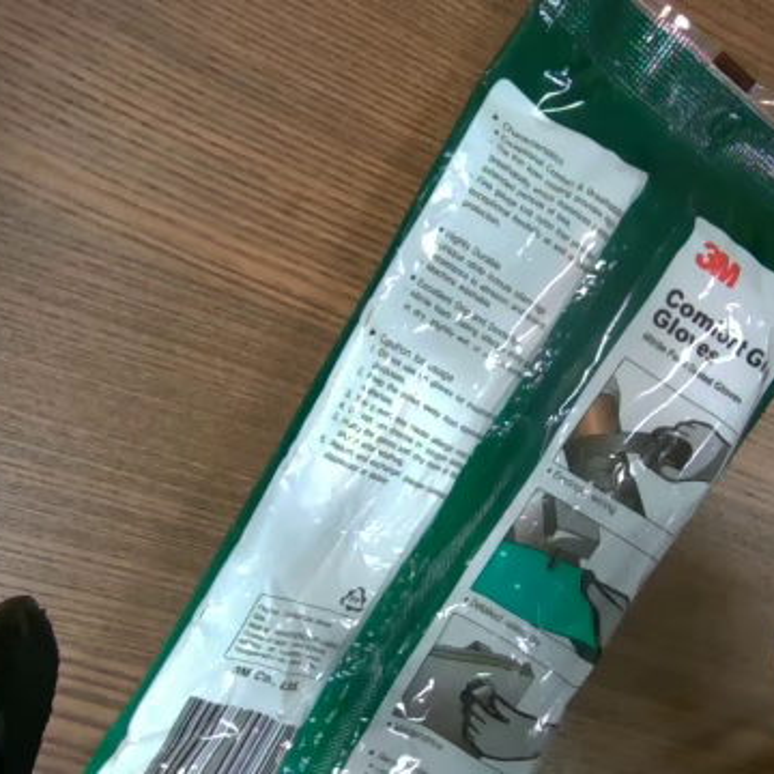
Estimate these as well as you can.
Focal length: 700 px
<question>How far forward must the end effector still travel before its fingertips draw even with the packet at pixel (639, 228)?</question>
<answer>About 13.1 cm</answer>
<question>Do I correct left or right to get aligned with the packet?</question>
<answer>Right</answer>
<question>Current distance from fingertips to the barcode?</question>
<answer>About 14.3 cm</answer>
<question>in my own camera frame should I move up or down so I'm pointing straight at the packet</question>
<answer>Up</answer>
